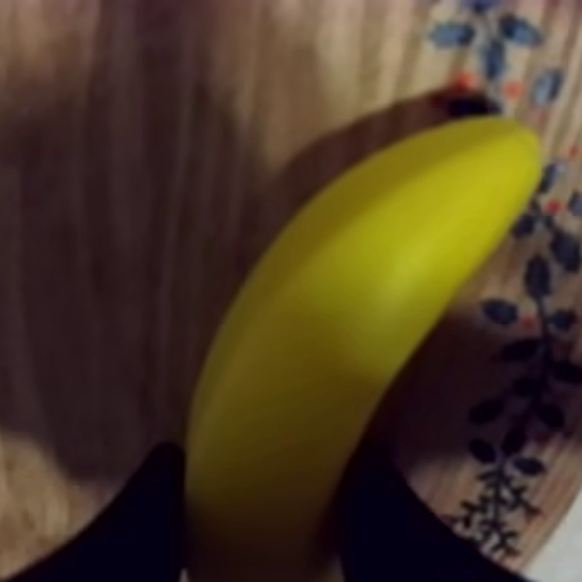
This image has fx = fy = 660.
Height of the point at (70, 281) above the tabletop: 0.00 metres
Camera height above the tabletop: 0.12 metres
